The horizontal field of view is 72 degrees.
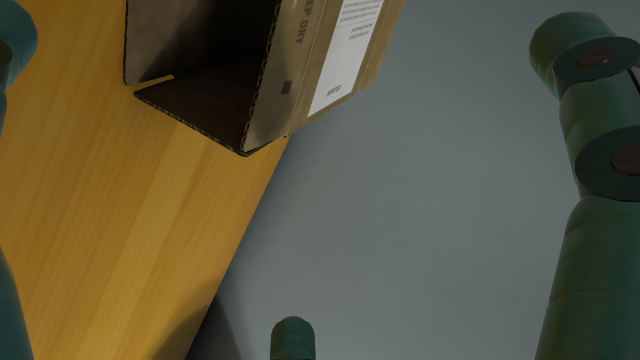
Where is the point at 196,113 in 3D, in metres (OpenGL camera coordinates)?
(-0.065, 0.035, -0.230)

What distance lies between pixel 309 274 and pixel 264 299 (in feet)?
0.212

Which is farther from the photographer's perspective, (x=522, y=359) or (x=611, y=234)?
(x=522, y=359)

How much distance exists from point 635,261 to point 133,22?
0.722 feet

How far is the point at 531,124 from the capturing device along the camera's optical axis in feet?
1.406

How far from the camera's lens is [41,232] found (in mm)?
227

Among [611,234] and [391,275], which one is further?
[391,275]

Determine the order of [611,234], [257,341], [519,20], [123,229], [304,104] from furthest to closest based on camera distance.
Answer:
1. [257,341]
2. [519,20]
3. [123,229]
4. [304,104]
5. [611,234]

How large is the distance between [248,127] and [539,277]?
0.358 metres

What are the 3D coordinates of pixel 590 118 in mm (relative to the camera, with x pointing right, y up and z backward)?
(52, 12, -84)

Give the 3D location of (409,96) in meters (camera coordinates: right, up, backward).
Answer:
(0.094, 0.088, -0.461)

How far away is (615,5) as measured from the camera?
15.99 inches

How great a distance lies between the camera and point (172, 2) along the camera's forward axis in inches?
8.94

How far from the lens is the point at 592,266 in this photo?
6.2cm

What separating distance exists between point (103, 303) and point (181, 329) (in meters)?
0.176

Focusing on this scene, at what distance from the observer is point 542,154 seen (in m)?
0.427

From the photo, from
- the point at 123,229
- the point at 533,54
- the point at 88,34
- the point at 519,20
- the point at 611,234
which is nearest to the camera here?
the point at 611,234

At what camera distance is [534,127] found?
0.428m

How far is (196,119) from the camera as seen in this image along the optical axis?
0.225 meters

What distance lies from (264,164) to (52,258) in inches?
9.35

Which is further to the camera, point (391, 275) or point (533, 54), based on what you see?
point (391, 275)

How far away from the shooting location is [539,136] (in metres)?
0.427

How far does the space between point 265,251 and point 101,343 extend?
8.22 inches
